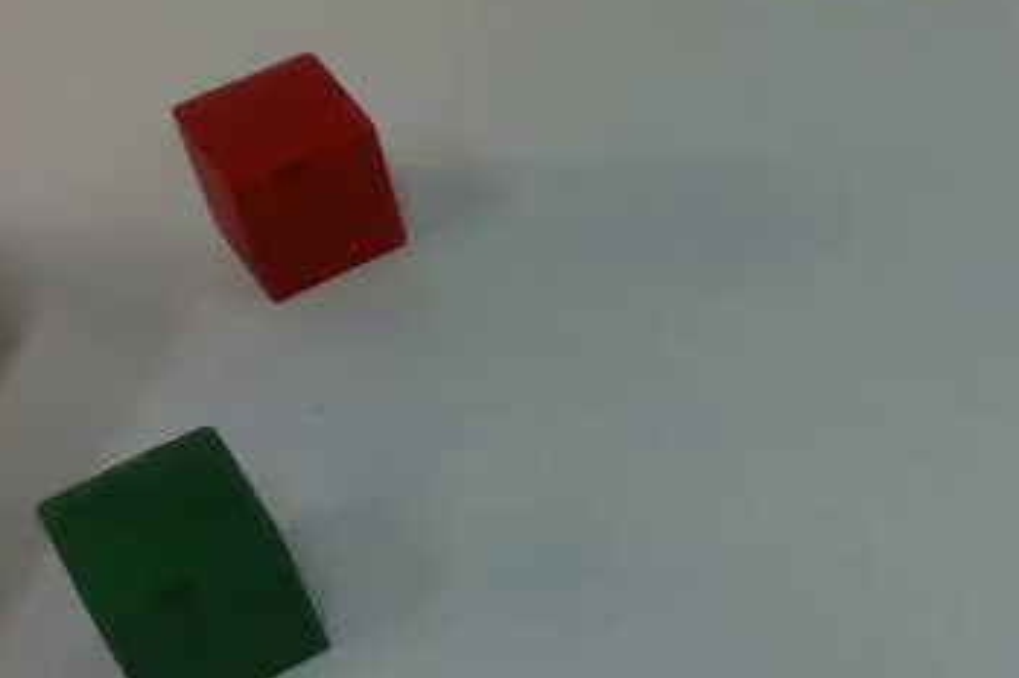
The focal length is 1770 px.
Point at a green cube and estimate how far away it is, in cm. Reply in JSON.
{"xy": [179, 565], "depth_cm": 44.4}
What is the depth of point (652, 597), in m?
0.491
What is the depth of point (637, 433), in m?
0.532
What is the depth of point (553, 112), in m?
0.635
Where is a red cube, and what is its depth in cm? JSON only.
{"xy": [284, 150], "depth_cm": 54.7}
